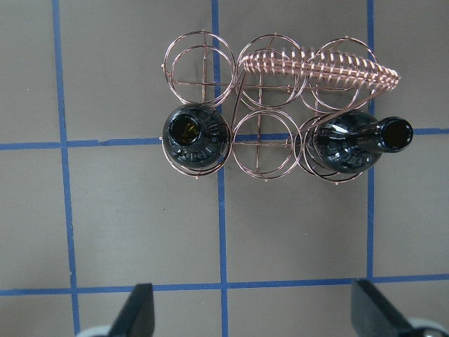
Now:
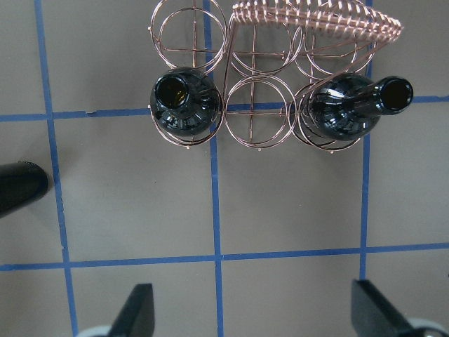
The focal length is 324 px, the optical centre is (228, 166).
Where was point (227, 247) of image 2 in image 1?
[233, 275]
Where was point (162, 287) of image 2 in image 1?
[167, 315]
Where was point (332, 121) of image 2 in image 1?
[337, 155]
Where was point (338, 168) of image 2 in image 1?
[343, 197]
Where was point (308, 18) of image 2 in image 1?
[312, 70]
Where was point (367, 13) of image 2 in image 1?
[366, 65]
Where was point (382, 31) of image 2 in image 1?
[381, 80]
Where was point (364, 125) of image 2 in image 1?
[367, 159]
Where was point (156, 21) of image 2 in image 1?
[168, 59]
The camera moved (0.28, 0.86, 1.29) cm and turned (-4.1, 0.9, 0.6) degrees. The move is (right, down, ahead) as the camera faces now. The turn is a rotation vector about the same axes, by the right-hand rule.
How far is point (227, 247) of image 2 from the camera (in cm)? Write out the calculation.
Same point in image 1: (233, 275)
Lens distortion: small
Corrected for the turn = (233, 275) rotated by (4.1, -0.9, -0.6) degrees = (229, 250)
Disparity in y = 250 - 247 = 3 px, too small to triangulate
Estimated depth ≈ 52.6 cm
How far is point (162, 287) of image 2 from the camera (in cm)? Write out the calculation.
Same point in image 1: (167, 315)
Lens distortion: small
Corrected for the turn = (167, 315) rotated by (4.1, -0.9, -0.6) degrees = (165, 289)
Disparity in x = 165 - 162 = 3 px, too small to triangulate
Estimated depth ≈ 53.5 cm
